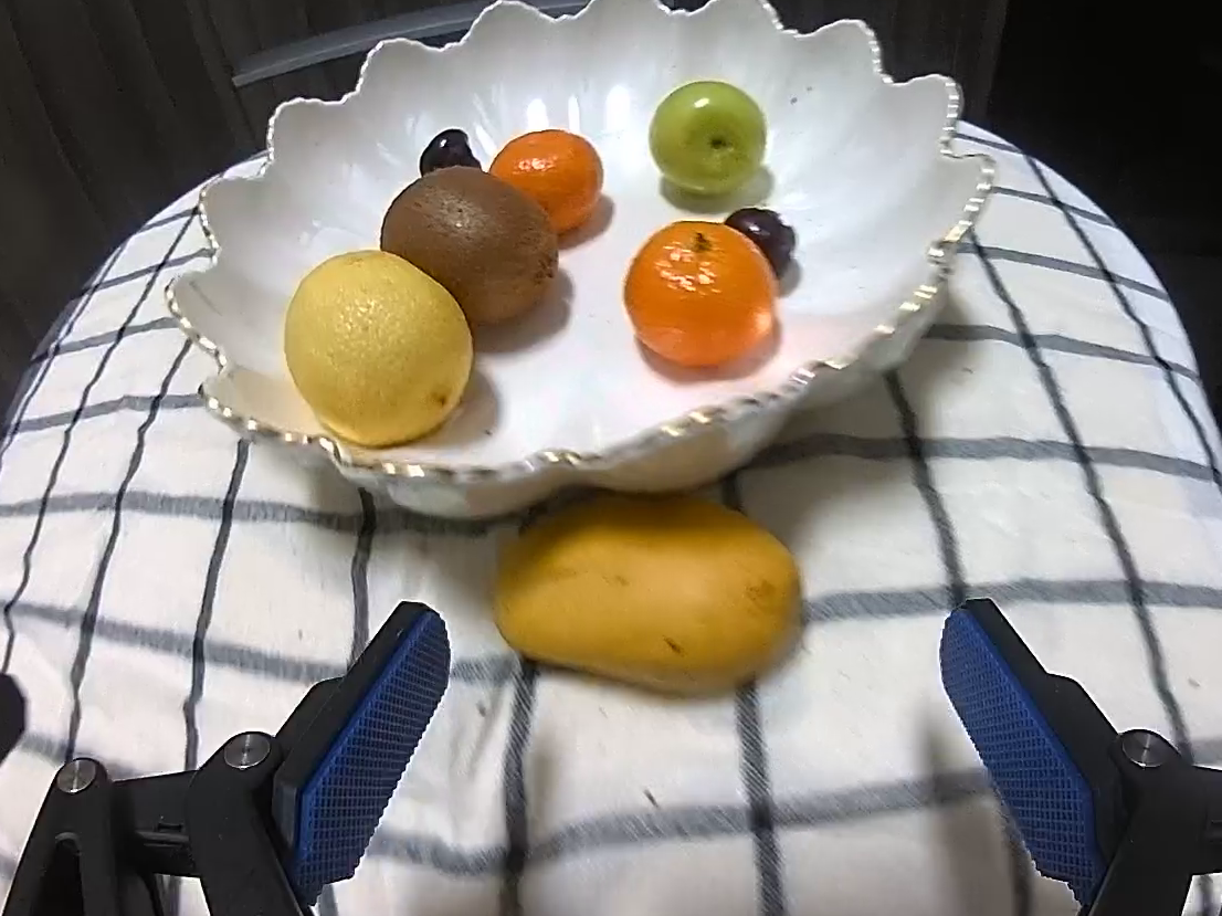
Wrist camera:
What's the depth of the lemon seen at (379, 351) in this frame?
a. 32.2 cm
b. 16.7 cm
b
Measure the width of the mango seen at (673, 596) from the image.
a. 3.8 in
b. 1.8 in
b
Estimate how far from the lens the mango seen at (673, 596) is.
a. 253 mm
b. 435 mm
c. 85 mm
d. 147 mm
d
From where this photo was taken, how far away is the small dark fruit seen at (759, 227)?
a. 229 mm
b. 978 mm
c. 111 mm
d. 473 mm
a
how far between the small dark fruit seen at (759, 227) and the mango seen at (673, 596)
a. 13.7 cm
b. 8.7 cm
a
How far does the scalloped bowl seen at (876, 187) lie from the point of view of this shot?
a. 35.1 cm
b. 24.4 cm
b
